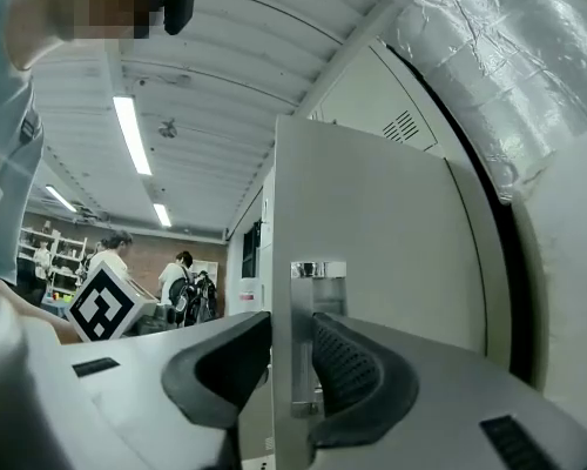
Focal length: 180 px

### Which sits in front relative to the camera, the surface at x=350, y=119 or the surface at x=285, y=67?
the surface at x=350, y=119

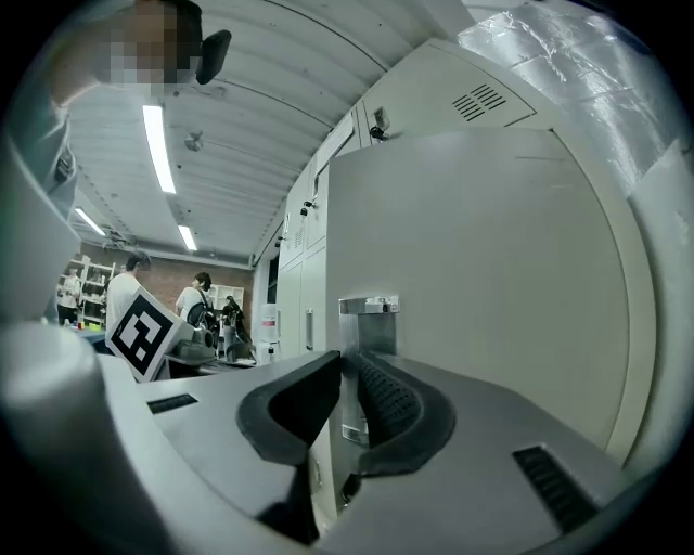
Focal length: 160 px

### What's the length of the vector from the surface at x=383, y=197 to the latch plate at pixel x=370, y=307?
9 centimeters

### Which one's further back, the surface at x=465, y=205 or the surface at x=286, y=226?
the surface at x=286, y=226

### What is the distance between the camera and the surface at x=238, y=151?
141 centimeters

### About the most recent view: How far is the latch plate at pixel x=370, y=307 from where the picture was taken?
11 centimeters

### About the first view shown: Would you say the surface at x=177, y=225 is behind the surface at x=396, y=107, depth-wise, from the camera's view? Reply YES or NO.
YES

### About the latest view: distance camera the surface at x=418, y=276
11 centimeters

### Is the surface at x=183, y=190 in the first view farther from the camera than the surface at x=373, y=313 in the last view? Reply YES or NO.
YES

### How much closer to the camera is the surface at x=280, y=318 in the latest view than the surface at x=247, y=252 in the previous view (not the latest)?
394 centimeters

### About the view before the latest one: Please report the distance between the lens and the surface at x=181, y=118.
155 centimeters

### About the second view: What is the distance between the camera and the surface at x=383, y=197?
12 centimeters

